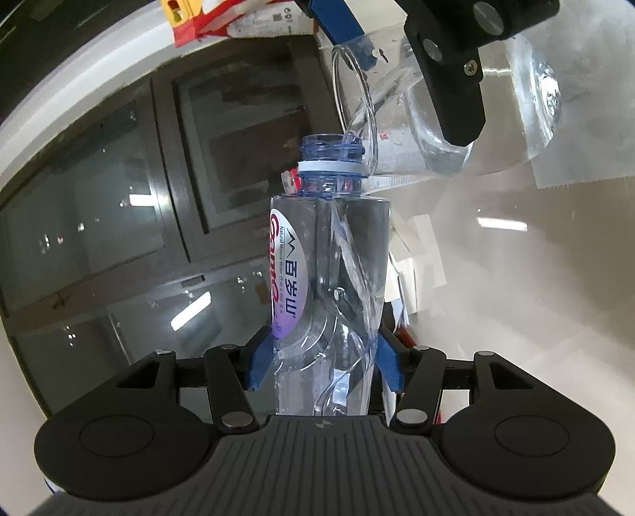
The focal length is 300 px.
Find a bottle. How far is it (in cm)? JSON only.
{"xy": [329, 233], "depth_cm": 11.5}
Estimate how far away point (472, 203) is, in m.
0.270
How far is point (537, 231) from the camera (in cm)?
18.0
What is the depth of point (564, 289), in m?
0.161
